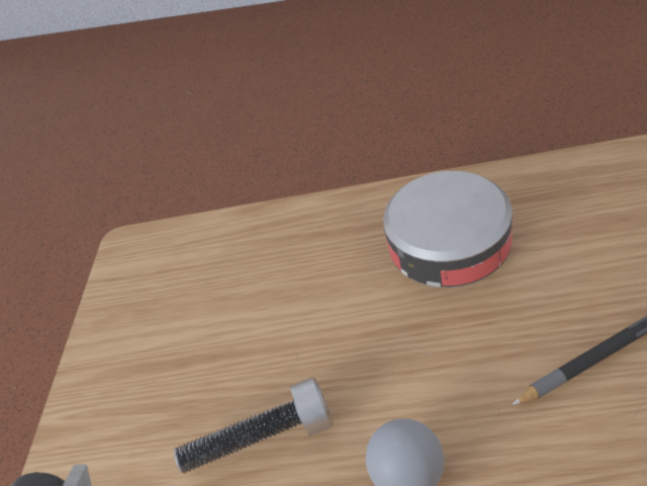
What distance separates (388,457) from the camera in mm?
297

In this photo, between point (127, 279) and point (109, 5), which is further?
point (109, 5)

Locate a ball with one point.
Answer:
[404,455]

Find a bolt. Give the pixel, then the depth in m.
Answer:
(259,427), 0.341 m

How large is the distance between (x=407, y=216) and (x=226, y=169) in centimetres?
20.8

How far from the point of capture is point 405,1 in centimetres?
70.1

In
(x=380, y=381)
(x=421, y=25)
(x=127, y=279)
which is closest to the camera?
(x=380, y=381)

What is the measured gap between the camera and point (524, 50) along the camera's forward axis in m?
0.58

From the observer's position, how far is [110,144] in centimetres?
62.8

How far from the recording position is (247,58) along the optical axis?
0.69 meters

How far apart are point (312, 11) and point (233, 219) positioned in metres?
0.35

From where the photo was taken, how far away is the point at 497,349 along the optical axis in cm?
36.6

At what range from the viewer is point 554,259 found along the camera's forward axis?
403 mm

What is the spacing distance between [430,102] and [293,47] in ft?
0.67

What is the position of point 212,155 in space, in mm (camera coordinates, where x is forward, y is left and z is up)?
(574, 103, 82)

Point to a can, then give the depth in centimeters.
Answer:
(449, 229), 39.4 centimeters

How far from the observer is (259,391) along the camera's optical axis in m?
0.38

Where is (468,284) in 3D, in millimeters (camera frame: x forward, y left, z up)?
(399, -95, -27)

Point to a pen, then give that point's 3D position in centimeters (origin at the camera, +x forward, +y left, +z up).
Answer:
(621,339), at (34.4, -16.8, -5.5)

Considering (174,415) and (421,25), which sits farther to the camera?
(421,25)

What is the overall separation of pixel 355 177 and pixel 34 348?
0.912ft
